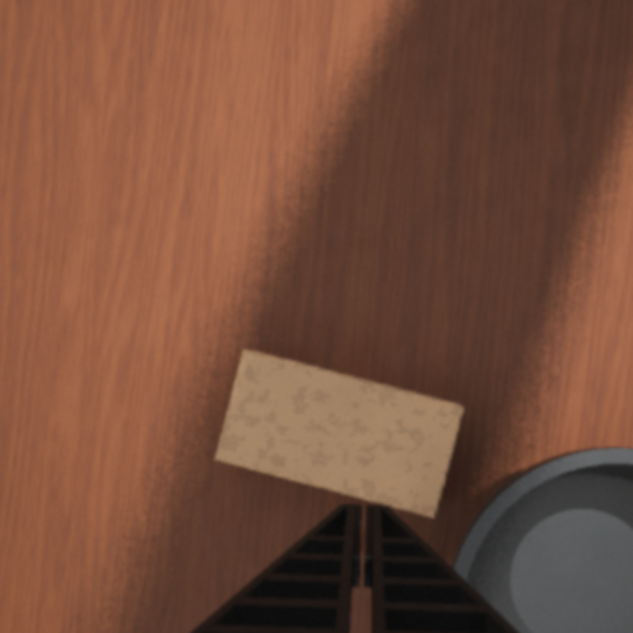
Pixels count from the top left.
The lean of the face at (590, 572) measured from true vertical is 90°.
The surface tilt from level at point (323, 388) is 0°.
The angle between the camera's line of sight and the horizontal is 83°.
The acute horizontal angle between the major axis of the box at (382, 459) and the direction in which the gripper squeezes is 13°.
